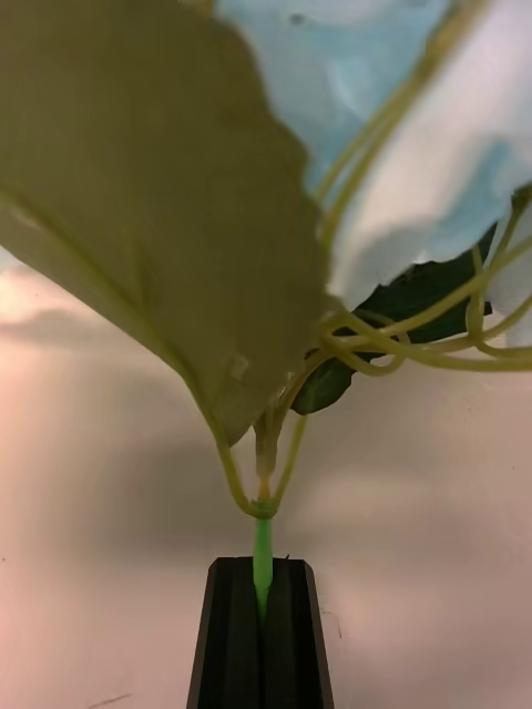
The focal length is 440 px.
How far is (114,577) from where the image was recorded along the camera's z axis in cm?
10.4

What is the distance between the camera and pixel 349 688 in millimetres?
100

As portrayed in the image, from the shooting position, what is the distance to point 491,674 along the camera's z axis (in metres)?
0.103

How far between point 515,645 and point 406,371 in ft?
0.239

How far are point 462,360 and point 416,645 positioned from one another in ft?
0.252

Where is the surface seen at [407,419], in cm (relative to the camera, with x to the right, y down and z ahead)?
(4.0, 1.8, 12.2)

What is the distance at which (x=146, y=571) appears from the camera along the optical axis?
105mm

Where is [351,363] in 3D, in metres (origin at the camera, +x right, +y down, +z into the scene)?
(0.025, 0.003, 0.122)

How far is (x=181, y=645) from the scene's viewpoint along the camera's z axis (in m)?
0.100

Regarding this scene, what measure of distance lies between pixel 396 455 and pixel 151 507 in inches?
2.61

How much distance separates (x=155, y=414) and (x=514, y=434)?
0.101 metres

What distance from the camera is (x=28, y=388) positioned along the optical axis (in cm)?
11.7

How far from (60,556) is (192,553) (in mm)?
32

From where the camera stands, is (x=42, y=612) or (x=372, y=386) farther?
(x=372, y=386)

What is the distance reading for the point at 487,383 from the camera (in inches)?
5.03

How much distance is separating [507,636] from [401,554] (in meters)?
0.031

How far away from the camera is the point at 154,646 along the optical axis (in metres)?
0.100

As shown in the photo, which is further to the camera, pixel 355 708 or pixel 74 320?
pixel 74 320

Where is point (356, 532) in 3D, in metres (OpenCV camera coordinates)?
(0.024, 0.046, 0.111)

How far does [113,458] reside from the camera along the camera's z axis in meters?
0.113
